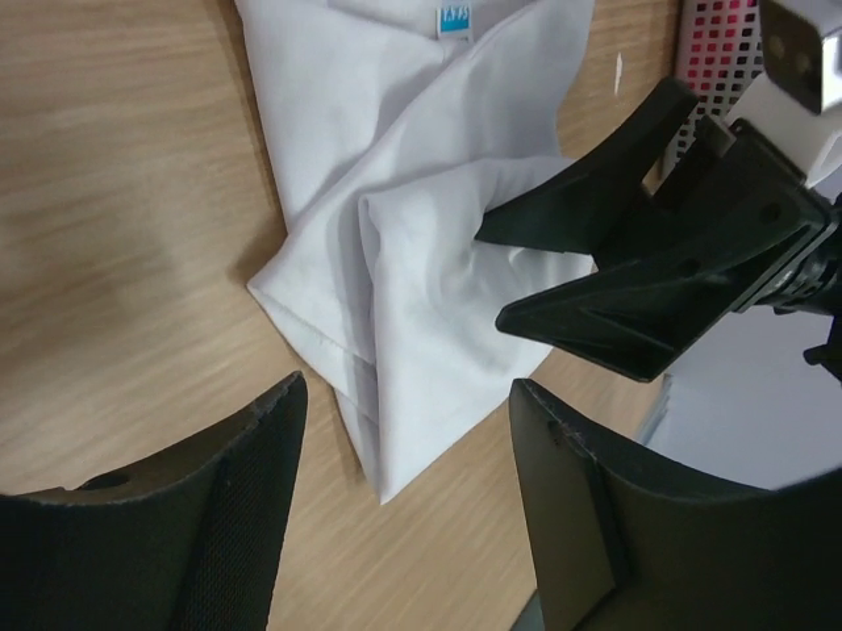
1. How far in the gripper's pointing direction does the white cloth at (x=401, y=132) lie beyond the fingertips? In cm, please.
About 11 centimetres.
